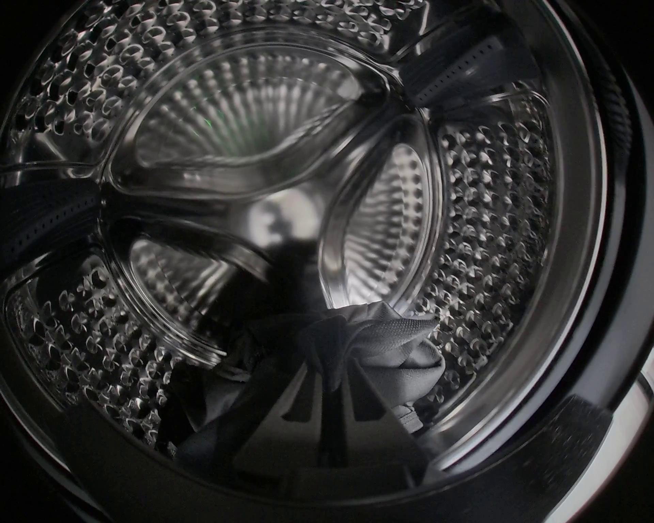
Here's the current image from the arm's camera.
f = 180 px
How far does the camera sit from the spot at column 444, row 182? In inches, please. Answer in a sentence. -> The distance between the lens and the spot at column 444, row 182 is 9.1 inches.
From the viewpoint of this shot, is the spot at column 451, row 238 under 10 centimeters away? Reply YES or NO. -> NO
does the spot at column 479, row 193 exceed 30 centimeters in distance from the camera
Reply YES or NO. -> NO
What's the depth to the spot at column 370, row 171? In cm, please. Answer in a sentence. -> From where the picture was taken, the spot at column 370, row 171 is about 19.2 centimeters away.
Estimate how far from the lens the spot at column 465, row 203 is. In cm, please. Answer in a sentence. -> The spot at column 465, row 203 appears at a camera distance of 20.7 centimeters.
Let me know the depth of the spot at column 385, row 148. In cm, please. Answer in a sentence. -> The spot at column 385, row 148 appears at a camera distance of 19.4 centimeters.
